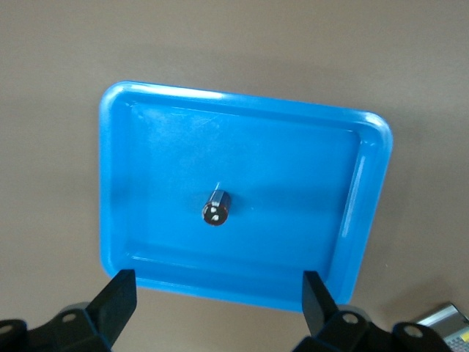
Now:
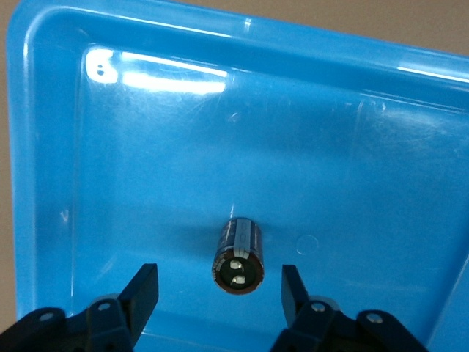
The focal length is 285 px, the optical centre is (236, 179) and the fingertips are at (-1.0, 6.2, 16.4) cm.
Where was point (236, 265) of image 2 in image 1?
[213, 209]
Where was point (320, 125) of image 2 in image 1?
[261, 139]
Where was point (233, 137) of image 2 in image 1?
[212, 147]
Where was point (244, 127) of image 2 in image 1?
[218, 142]
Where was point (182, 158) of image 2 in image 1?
[185, 159]
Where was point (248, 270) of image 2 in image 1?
[220, 212]
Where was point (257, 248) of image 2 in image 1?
[225, 202]
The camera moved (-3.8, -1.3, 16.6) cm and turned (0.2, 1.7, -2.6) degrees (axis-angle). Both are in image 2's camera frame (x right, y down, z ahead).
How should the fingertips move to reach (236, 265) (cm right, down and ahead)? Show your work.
Same point in image 1: (213, 209)
Lens distortion: small
Without the rotation = (213, 209) rotated by (-0.2, -1.7, 2.6) degrees = (203, 209)
Parallax in y = 209 - 265 = -56 px
Pixels from centre = 209 - 179 = 30 px
Depth = (focal length * move down - pixels from centre * move ahead) / parallax = (285 * (-1.3) - 30 * 16.6) / (-56) = (-370.5 - 498) / (-56) = -868.5 / (-56) = 15.5 cm
Right of the camera = (x - centre x) * depth / focal length = (236 - 236) * 15.5 / 285 = 0.0 cm
Down from the camera = (y - centre y) * depth / focal length = (265 - 179) * 15.5 / 285 = 4.7 cm
Offset = (right, down, depth) - fingertips = (0.0, 4.7, 15.5) - (-1.0, 6.2, 16.4) = (1.0, -1.5, -0.9) cm
Between the fingers? maybe
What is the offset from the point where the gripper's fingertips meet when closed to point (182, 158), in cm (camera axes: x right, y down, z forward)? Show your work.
Same point in image 1: (185, 159)
Lens distortion: small
Without the rotation = (185, 159) rotated by (-0.2, -1.7, 2.6) degrees = (177, 157)
Parallax in x = 177 - 182 = -5 px, too small to triangulate
Depth ≈ 19.5 cm
Right of the camera = (x - centre x) * depth / focal length = (182 - 236) * 19.5 / 285 = -3.7 cm
Down from the camera = (y - centre y) * depth / focal length = (158 - 179) * 19.5 / 285 = -1.4 cm
Offset = (right, down, depth) - fingertips = (-3.7, -1.4, 19.5) - (-1.0, 6.2, 16.4) = (-2.7, -7.6, 3.1) cm
Between the fingers? no
